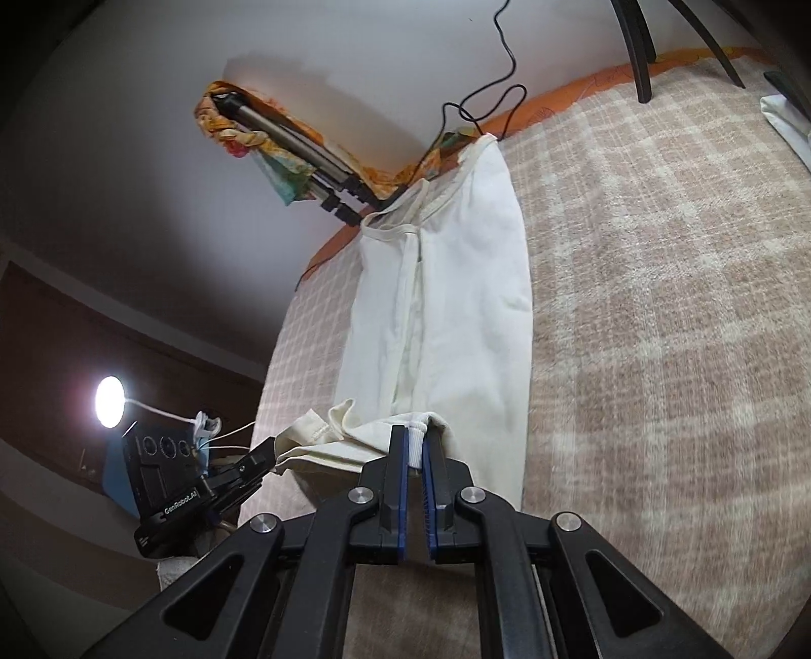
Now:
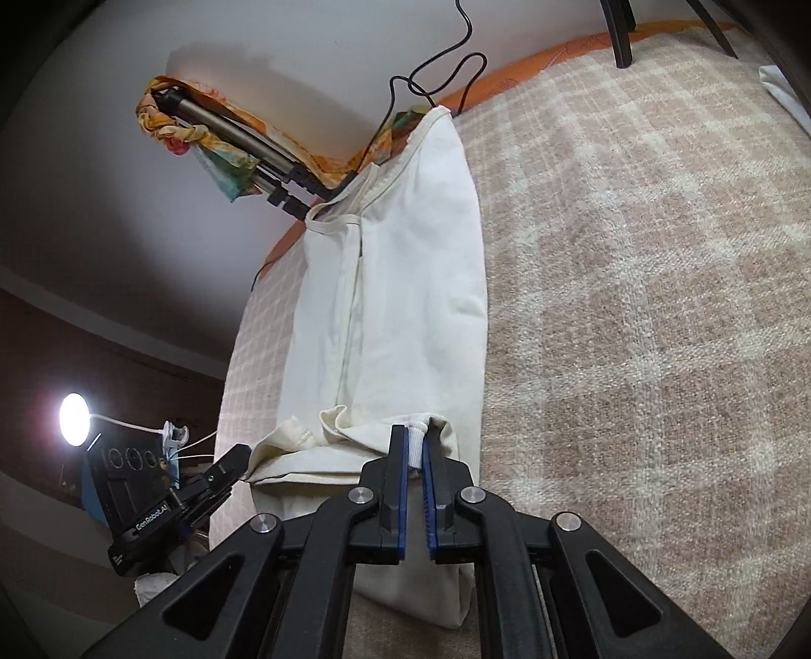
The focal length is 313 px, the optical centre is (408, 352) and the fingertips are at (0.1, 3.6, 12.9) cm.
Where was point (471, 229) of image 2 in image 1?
[517, 243]
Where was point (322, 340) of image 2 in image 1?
[382, 332]
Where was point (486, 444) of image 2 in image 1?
[532, 408]
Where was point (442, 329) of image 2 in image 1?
[497, 321]
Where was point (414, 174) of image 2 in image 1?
[468, 194]
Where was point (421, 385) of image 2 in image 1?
[479, 364]
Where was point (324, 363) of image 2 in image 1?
[386, 352]
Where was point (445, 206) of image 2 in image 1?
[495, 222]
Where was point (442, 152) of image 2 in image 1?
[492, 175]
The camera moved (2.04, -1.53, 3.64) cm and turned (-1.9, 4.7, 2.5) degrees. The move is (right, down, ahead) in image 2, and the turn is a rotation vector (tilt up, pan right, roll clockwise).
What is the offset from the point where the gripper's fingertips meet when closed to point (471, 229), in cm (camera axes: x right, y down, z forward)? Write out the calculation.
Same point in image 1: (517, 243)
Lens distortion: too large to triangulate
Depth ≈ 15.8 cm
Right of the camera ≈ 3.4 cm
Down from the camera ≈ -6.6 cm
From the fingertips = (right, down, depth) − fingertips = (3.4, -6.6, 15.8) − (0.1, 3.6, 12.9) = (3.3, -10.2, 2.9) cm
Between the fingers? no
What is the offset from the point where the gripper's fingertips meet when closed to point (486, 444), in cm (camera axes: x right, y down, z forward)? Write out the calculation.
Same point in image 1: (532, 408)
Lens distortion: small
Corrected for the turn = (532, 408) rotated by (1.9, -4.7, -2.5) degrees = (505, 391)
Parallax in y = 391 − 444 = -53 px
Pixels from centre = 391 − 352 = 39 px
Depth = (focal length × move down − pixels from centre × move ahead) / parallax = (313 × (-1.53) − 39 × 3.64) / (-53) = (-478.89 − 141.96) / (-53) = -620.85 / (-53) = 11.7 cm
Right of the camera ≈ 3.1 cm
Down from the camera ≈ 3.7 cm
From the fingertips = (right, down, depth) − fingertips = (3.1, 3.7, 11.7) − (0.1, 3.6, 12.9) = (3.0, 0.1, -1.2) cm
Between the fingers? maybe
